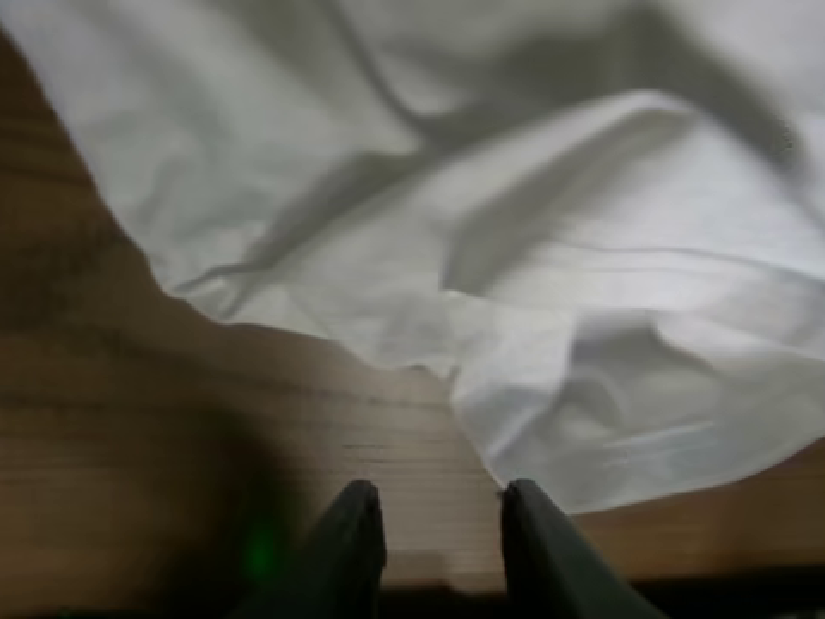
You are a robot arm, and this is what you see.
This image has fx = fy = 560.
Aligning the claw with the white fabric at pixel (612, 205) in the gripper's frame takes five centimetres to the right and three centimetres up.
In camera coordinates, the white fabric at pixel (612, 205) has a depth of fifteen centimetres.
